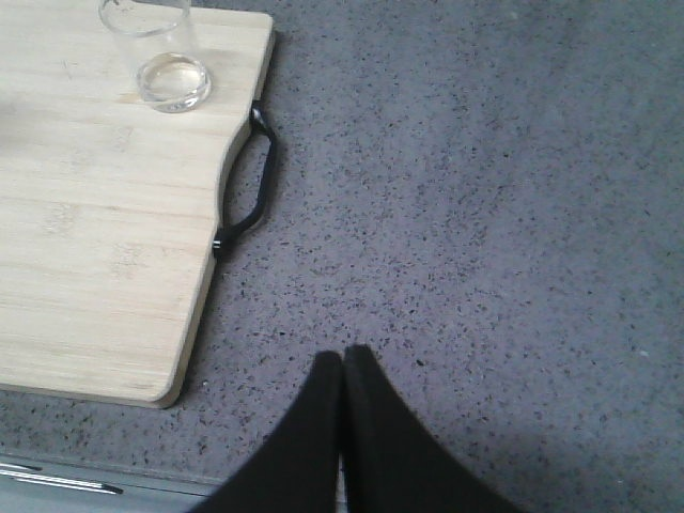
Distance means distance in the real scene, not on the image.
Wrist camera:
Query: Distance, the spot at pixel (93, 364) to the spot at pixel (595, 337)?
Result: It's about 9.8 inches.
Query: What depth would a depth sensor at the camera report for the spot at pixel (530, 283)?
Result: Its depth is about 11.5 inches.
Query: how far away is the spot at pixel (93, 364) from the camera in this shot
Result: Depth: 9.6 inches.
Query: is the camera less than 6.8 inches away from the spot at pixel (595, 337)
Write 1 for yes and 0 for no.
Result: 0
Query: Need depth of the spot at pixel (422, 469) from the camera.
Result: Close to 2.8 inches.
